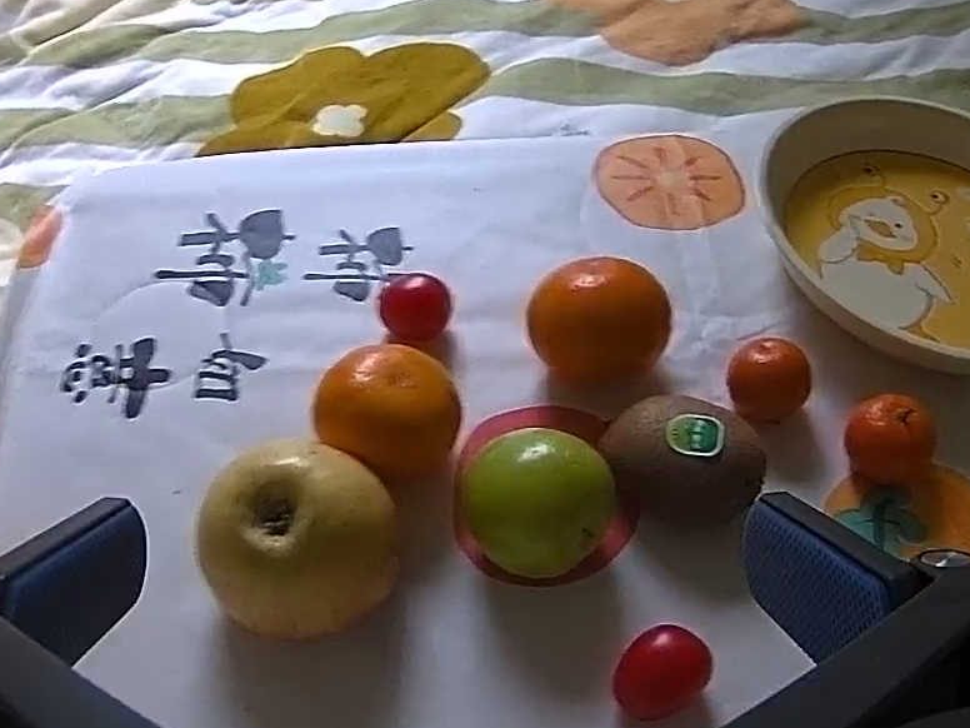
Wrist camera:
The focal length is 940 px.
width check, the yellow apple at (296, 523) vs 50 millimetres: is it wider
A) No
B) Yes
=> B)
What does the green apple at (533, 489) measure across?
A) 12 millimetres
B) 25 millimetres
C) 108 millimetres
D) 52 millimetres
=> D)
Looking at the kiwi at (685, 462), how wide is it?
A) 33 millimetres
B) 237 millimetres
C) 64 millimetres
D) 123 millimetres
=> C)
